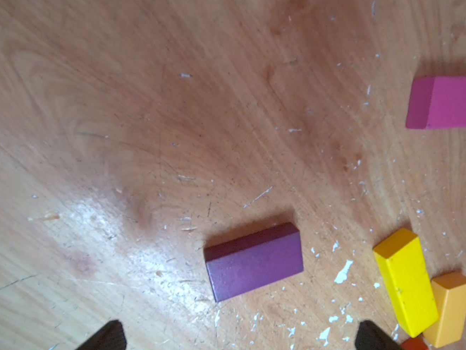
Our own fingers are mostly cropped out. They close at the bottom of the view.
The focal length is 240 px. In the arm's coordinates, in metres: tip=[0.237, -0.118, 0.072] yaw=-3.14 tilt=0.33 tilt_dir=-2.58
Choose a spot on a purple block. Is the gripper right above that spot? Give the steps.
Purple block: pixel (255, 262)
Where the gripper would land: (217, 270)
Error right in the picture ≈ 0.023 m
Error up in the picture ≈ 0.001 m
Picture right, in the arm's axes = (cos(yaw), sin(yaw)) = (cos(-3.14), sin(-3.14)) = (-1.000, -0.002)
Picture up, in the arm's axes = (-sin(yaw), cos(yaw)) = (0.002, -1.000)
Move = error right × picture right + error up × picture up = 0.023 × (-1.000, -0.002) + 0.001 × (0.002, -1.000) = (-0.023, -0.001) m
Goal = tip + move = (0.237, -0.118) + (-0.023, -0.001) = (0.214, -0.119) m
Length of the move = √((-0.023)² + (-0.001)²) = 0.023 m
Lined up (within 0.02 m)? 0.023 ≥ 0.02, so no
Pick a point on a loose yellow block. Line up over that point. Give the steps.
Loose yellow block: pixel (405, 282)
Where the gripper would land: (217, 270)
Error right in the picture ≈ 0.142 m
Error up in the picture ≈ -0.033 m
Picture right, in the arm's axes = (cos(yaw), sin(yaw)) = (cos(-3.14), sin(-3.14)) = (-1.000, -0.002)
Picture up, in the arm's axes = (-sin(yaw), cos(yaw)) = (0.002, -1.000)
Move = error right × picture right + error up × picture up = 0.142 × (-1.000, -0.002) + (-0.033) × (0.002, -1.000) = (-0.142, 0.033) m
Goal = tip + move = (0.237, -0.118) + (-0.142, 0.033) = (0.095, -0.085) m
Length of the move = √((-0.142)² + 0.033²) = 0.146 m
Lined up already (within 0.02 m)? 0.146 ≥ 0.02, so no
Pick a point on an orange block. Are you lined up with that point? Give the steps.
Orange block: pixel (449, 311)
Where the gripper would land: (217, 270)
Error right in the picture ≈ 0.198 m
Error up in the picture ≈ -0.070 m
Picture right, in the arm's axes = (cos(yaw), sin(yaw)) = (cos(-3.14), sin(-3.14)) = (-1.000, -0.002)
Picture up, in the arm's axes = (-sin(yaw), cos(yaw)) = (0.002, -1.000)
Move = error right × picture right + error up × picture up = 0.198 × (-1.000, -0.002) + (-0.070) × (0.002, -1.000) = (-0.198, 0.070) m
Goal = tip + move = (0.237, -0.118) + (-0.198, 0.070) = (0.039, -0.048) m
Length of the move = √((-0.198)² + 0.070²) = 0.210 m
Lined up (within 0.02 m)? 0.210 ≥ 0.02, so no
